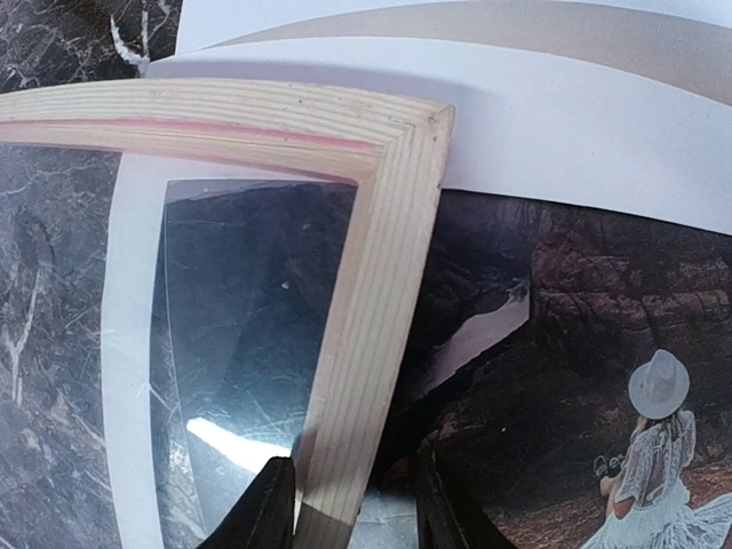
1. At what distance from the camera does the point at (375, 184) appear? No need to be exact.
9 cm
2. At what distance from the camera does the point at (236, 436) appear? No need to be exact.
11 cm
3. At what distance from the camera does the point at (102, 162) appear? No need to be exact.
13 cm
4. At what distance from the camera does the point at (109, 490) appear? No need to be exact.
12 cm
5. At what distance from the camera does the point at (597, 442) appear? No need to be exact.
10 cm
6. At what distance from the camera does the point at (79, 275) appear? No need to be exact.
13 cm
